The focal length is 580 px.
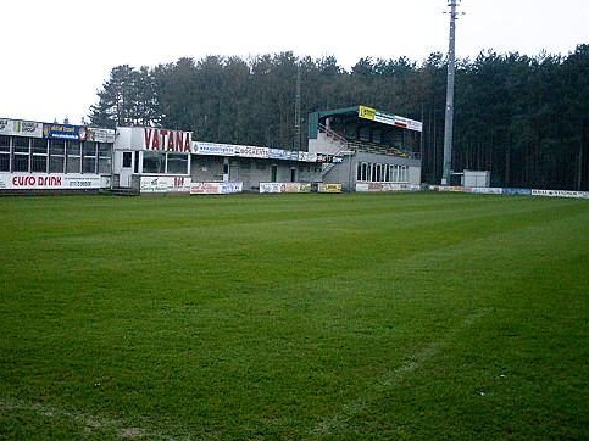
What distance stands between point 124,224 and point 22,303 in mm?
9977

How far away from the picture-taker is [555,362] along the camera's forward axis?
18.8ft

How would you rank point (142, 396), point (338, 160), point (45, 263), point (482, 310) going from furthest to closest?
point (338, 160)
point (45, 263)
point (482, 310)
point (142, 396)

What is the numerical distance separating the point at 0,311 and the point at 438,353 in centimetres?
497

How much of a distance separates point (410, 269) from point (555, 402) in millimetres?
6001

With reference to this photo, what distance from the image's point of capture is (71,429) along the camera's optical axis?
3.92 m

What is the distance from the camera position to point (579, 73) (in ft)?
223

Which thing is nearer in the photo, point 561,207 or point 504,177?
point 561,207

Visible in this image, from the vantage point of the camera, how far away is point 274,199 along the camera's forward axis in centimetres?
3577

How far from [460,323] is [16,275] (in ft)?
21.4

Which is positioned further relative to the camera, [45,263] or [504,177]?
[504,177]

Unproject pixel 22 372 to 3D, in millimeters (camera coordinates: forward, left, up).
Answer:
(4871, 2314, -1291)

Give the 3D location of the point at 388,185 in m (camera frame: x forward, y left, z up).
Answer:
(61.98, -10.01, 3.73)

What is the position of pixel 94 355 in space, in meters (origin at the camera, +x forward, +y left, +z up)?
(5.38, 1.87, -1.26)

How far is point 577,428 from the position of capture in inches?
168

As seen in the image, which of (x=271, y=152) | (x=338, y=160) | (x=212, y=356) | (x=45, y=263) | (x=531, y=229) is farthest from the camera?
(x=338, y=160)

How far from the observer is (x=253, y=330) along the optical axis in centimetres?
638

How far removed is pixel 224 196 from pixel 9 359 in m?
32.5

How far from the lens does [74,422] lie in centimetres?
403

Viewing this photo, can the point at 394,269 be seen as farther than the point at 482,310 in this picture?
Yes

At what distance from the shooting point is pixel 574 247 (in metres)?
15.2

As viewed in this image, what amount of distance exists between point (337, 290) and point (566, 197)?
56.4 metres

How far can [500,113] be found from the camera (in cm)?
7527
